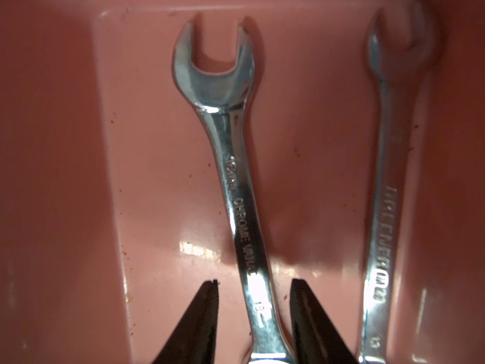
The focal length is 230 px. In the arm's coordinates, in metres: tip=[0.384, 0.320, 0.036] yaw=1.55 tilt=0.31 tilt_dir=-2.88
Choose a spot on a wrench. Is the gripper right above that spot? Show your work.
Wrench: pixel (217, 93)
Where the gripper would land: (255, 271)
Error right in the picture ≈ -0.017 m
Error up in the picture ≈ 0.076 m
Picture right, in the arm's axes = (cos(yaw), sin(yaw)) = (cos(1.55), sin(1.55)) = (0.021, 1.000)
Picture up, in the arm's axes = (-sin(yaw), cos(yaw)) = (-1.000, 0.021)
Move = error right * picture right + error up * picture up = -0.017 * (0.021, 1.000) + 0.076 * (-1.000, 0.021) = (-0.076, -0.015) m
Goal = tip + move = (0.384, 0.320) + (-0.076, -0.015) = (0.308, 0.305) m
Length of the move = sqrt((-0.076)^2 + (-0.015)^2) = 0.077 m
Lined up (within 0.02 m)? 0.077 >= 0.02, so no
